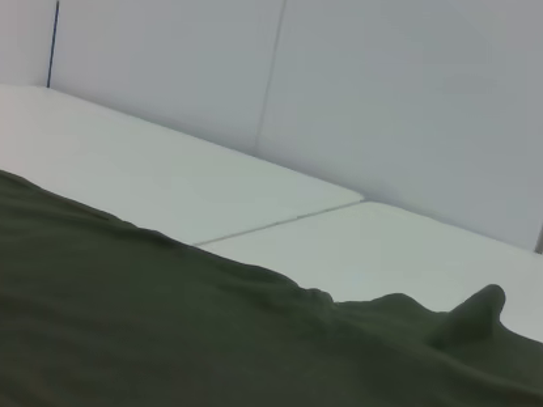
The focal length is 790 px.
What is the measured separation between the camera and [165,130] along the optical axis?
1046 mm

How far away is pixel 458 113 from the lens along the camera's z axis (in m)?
0.854

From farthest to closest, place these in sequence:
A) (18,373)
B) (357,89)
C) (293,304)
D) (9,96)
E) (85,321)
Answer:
(9,96)
(357,89)
(293,304)
(85,321)
(18,373)

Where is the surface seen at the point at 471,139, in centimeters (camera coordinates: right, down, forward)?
(21.1, -6.8, 85.1)

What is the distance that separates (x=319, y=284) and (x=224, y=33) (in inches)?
18.99

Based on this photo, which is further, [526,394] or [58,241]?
[58,241]

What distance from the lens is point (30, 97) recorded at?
1.069 meters

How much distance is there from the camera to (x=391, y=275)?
0.669 metres

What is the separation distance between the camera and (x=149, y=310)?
498 millimetres

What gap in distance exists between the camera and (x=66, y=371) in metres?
0.408

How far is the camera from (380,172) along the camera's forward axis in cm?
91.4

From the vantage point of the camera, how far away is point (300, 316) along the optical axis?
52.6 centimetres

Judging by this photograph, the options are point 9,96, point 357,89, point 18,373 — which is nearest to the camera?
point 18,373

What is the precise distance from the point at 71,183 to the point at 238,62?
1.110 feet

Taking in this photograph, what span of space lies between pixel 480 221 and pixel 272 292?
1.249 ft

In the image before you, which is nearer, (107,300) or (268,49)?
(107,300)

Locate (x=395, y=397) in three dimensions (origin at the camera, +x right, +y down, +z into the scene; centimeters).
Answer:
(6.9, 10.8, 44.9)

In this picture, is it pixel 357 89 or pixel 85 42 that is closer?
pixel 357 89

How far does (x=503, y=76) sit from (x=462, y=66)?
4.4 cm

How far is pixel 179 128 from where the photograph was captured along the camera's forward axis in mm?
1060

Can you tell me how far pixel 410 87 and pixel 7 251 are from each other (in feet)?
1.641

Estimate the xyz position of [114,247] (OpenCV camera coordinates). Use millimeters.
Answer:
(-116, 33, 587)

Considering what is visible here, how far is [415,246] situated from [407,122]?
18.0cm
